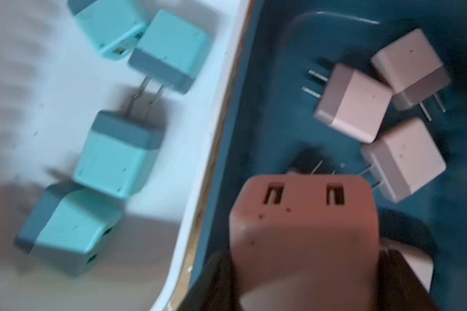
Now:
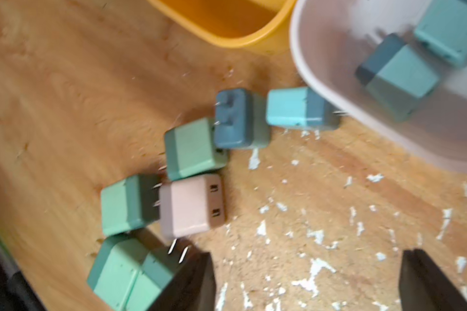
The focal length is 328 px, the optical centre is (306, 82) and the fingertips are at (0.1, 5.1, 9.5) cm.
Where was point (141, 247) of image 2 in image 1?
out of view
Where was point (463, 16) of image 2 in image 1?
[115, 153]
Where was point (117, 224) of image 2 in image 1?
out of view
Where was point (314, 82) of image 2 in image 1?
out of view
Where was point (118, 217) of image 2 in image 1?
out of view
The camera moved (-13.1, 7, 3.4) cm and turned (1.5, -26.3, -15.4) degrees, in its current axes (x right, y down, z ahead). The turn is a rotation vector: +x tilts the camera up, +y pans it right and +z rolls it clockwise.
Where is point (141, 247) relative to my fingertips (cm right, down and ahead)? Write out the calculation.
Match in image 1: out of view, so can't triangulate
Depth by eye ≈ 28.8 cm
Right of the camera ≈ -14.5 cm
Down from the camera ≈ 13.6 cm
Offset = (right, down, depth) − fingertips = (-14.5, 13.6, 28.8) − (0.1, 5.1, 9.5) = (-14.6, 8.5, 19.3) cm
Between the fingers? no
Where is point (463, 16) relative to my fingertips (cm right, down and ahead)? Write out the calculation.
Match in image 1: (115, 153)
Lens distortion: small
Without the rotation = (115, 153) rotated by (-1.5, 26.3, 15.4) degrees = (271, 124)
Parallax in x = 271 − 463 = -192 px
Pixels from centre = 271 − 306 = -35 px
Depth = (focal length × move right − pixels from centre × move ahead) / parallax = (328 × (-13.1) − (-35) × 3.4) / (-192) = (-4296.8 − (-119)) / (-192) = -4177.8 / (-192) = 21.8 cm
Right of the camera ≈ 10.5 cm
Down from the camera ≈ -4.1 cm
Offset = (right, down, depth) − fingertips = (10.5, -4.1, 21.8) − (0.1, 5.1, 9.5) = (10.4, -9.2, 12.3) cm
Between the fingers? no
